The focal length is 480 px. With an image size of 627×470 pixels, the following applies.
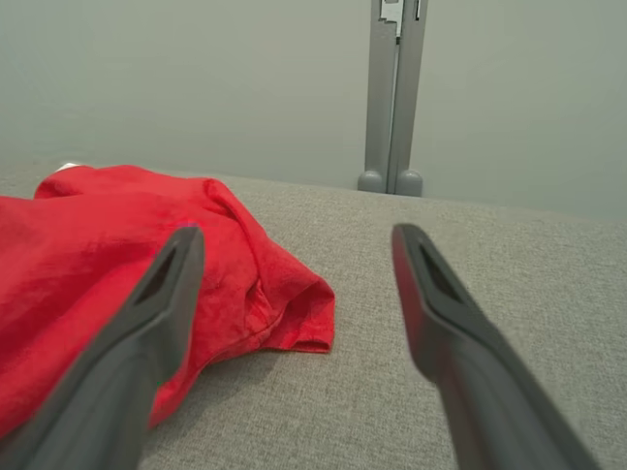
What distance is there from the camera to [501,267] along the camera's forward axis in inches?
12.79

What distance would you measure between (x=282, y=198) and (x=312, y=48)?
1.099ft

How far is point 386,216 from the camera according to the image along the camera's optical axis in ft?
1.293

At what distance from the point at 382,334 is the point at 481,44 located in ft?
1.629

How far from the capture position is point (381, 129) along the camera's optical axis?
2.309ft

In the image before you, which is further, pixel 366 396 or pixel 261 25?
pixel 261 25

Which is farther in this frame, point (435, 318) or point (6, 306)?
point (6, 306)

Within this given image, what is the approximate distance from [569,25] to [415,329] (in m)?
0.637

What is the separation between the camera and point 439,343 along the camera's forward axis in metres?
0.084

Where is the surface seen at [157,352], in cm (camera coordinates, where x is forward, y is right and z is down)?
(8.3, -2.7, 2.0)

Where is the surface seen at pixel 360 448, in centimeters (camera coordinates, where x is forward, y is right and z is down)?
(21.4, 2.0, 9.2)

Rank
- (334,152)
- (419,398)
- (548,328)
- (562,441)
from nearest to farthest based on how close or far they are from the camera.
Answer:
(562,441)
(419,398)
(548,328)
(334,152)

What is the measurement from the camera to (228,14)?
0.659m

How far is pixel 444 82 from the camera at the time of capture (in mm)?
657

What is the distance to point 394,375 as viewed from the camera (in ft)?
0.805

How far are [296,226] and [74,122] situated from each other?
0.637 meters

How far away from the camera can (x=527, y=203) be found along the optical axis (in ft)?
2.343

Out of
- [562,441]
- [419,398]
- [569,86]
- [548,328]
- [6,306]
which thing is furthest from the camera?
[569,86]

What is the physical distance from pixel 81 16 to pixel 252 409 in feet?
2.370

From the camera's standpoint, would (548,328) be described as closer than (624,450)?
No

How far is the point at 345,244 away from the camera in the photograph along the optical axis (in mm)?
345

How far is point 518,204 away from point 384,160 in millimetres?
204

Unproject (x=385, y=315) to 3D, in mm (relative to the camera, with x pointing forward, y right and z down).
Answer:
(282, 41, 46)
